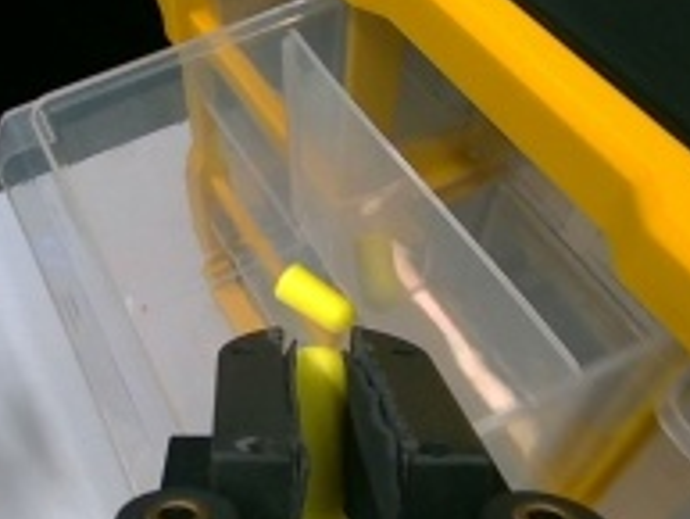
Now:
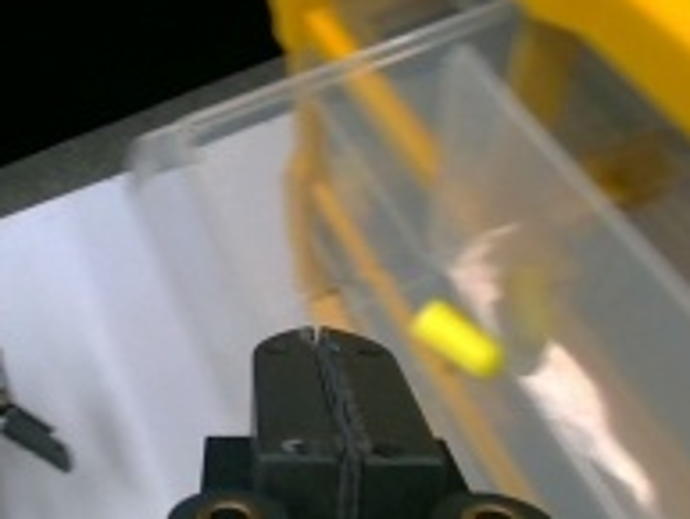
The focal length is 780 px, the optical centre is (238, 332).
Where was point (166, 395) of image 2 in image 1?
[84, 386]
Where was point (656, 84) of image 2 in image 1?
[441, 57]
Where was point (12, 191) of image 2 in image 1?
out of view
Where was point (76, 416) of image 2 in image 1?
out of view
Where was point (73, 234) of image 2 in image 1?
out of view
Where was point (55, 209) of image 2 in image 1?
out of view
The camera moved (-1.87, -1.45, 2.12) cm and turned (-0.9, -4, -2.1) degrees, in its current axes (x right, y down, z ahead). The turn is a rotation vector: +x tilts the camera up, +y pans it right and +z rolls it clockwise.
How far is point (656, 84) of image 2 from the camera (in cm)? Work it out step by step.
Same point in image 1: (441, 57)
Lens distortion: small
Corrected for the turn = (441, 57) rotated by (0.9, 4, 2.1) degrees = (512, 46)
Shift in x = 512 - 656 = -144 px
Pixels from centre = 512 - 238 = 274 px
Depth = (focal length * move right - pixels from centre * move ahead) / shift = (780 * (-1.87) - 274 * 2.12) / (-144) = (-1458.6 - 580.88) / (-144) = -2039.48 / (-144) = 14.2 cm
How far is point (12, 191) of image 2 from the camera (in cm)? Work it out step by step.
Same point in image 1: out of view, so can't triangulate
Depth: about 130.1 cm
